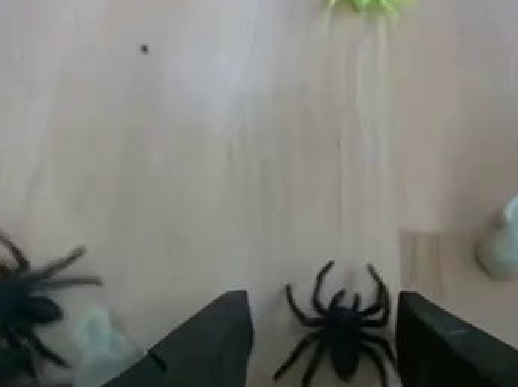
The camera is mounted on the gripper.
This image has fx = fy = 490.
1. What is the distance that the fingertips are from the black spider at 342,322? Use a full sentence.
The distance separating the black spider at 342,322 from the fingertips is 0.3 centimetres.
